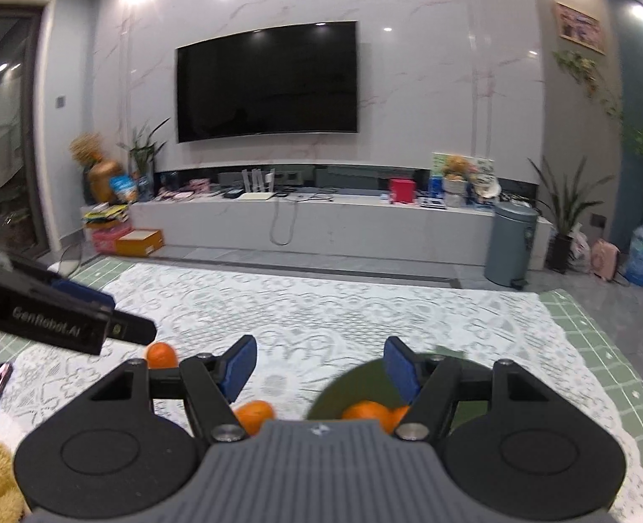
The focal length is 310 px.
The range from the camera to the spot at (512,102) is 4.9 feet.
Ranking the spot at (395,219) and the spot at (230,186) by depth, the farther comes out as the spot at (230,186).
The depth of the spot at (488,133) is 5.3 feet.
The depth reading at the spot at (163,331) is 1.4 feet.
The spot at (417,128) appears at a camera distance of 5.5 feet.
